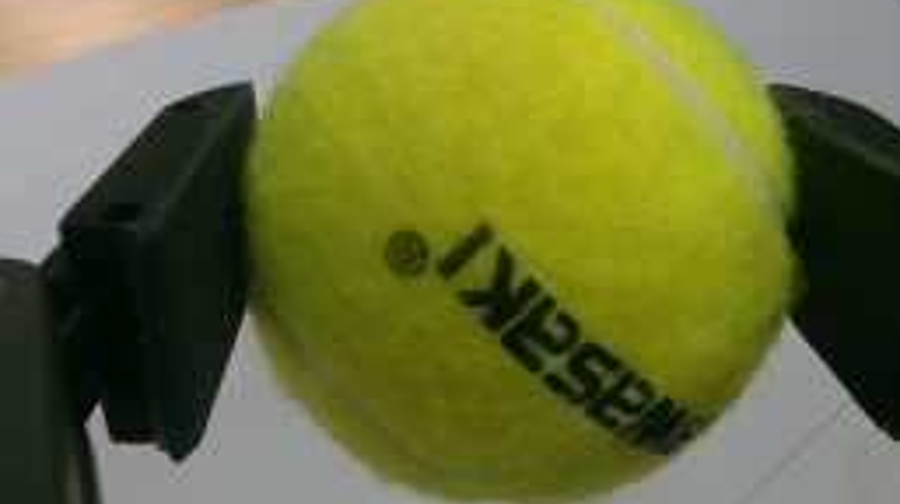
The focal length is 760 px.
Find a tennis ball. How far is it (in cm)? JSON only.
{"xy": [523, 159], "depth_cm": 8.0}
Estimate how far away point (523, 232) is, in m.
0.080
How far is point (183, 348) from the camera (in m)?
0.082
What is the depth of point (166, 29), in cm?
34.6
